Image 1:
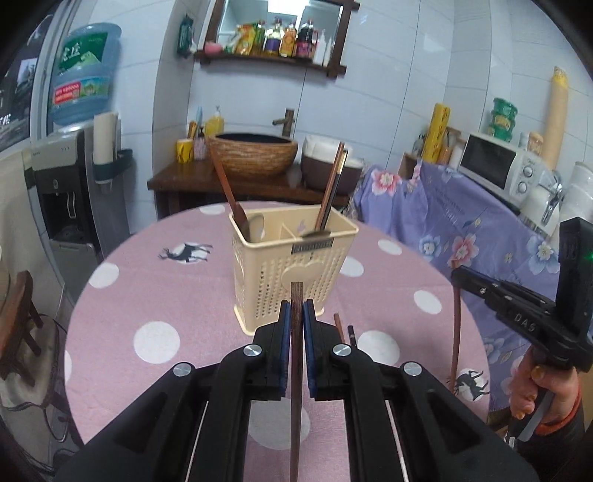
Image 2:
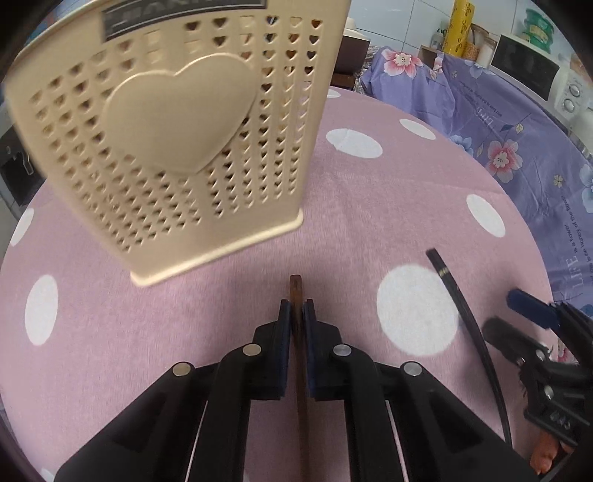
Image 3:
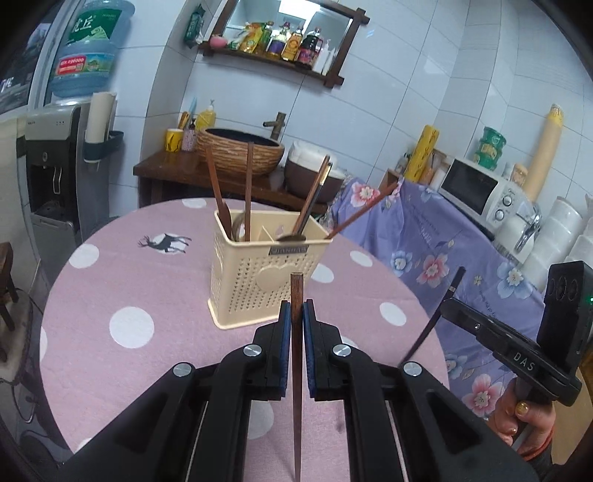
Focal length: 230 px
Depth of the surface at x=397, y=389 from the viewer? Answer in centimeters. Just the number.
6.2
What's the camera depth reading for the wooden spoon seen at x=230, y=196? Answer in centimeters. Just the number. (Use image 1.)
23.2
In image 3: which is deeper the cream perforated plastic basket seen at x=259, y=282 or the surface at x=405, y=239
surface at x=405, y=239
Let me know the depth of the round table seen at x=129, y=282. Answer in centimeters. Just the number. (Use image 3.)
29.1
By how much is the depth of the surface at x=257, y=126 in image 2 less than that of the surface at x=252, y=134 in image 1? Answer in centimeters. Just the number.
92.1
